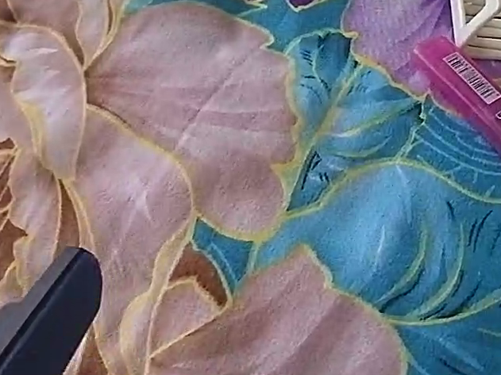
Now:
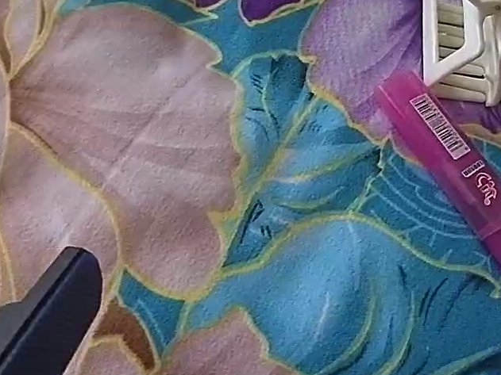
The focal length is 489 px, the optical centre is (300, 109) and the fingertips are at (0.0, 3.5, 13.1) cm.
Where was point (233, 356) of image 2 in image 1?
[299, 288]
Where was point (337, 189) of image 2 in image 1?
[385, 139]
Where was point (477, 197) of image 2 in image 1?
out of view
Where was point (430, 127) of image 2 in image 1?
[464, 79]
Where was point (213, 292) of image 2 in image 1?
[279, 232]
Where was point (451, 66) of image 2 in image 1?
[476, 25]
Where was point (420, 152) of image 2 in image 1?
[457, 103]
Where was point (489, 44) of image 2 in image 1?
out of view
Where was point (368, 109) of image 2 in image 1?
[408, 71]
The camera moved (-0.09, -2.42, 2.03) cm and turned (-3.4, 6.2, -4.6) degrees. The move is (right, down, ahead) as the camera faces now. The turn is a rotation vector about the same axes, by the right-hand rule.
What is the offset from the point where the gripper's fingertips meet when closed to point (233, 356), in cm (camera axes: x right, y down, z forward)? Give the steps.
Same point in image 1: (299, 288)
Lens distortion: too large to triangulate
Estimated depth ≈ 12.5 cm
Right of the camera ≈ -1.9 cm
Down from the camera ≈ 7.0 cm
From the fingertips = (right, down, depth) − fingertips = (-1.9, 7.0, 12.5) − (0.0, 3.5, 13.1) = (-1.9, 3.5, -0.6) cm
Would the fingertips close on that exact spot? no
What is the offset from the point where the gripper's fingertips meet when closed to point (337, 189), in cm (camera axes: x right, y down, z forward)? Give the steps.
Same point in image 1: (385, 139)
Lens distortion: small
Without the rotation = (385, 139) rotated by (3.4, -6.2, 4.6) degrees = (330, 114)
Parallax in y = 114 − 189 = -75 px
Pixels from centre = 114 − 109 = 5 px
Depth = (focal length × move down − pixels from centre × move ahead) ÷ parallax = (489 × (-2.42) − 5 × 2.03) ÷ (-75) = (-1183.38 − 10.15) ÷ (-75) = -1193.53 ÷ (-75) = 15.9 cm
Right of the camera = (x − centre x) × depth ÷ focal length = (337 − 300) × 15.9 ÷ 489 = 1.2 cm
Down from the camera = (y − centre y) × depth ÷ focal length = (189 − 109) × 15.9 ÷ 489 = 2.6 cm
From the fingertips = (right, down, depth) − fingertips = (1.2, 2.6, 15.9) − (0.0, 3.5, 13.1) = (1.2, -0.9, 2.8) cm
Would the fingertips close on that exact spot? no
